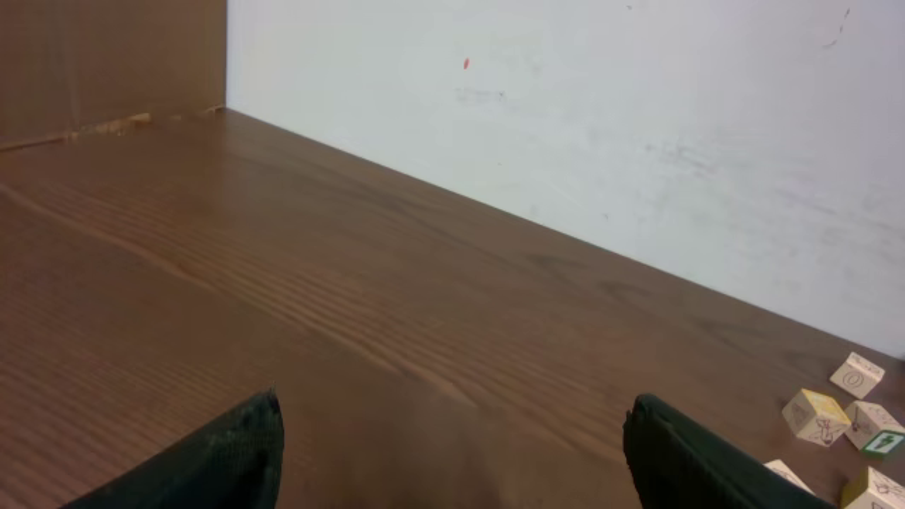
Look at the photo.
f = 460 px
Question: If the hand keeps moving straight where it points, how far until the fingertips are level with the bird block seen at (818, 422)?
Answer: I'd say 20.7 cm.

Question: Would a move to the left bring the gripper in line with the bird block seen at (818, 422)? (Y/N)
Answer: N.

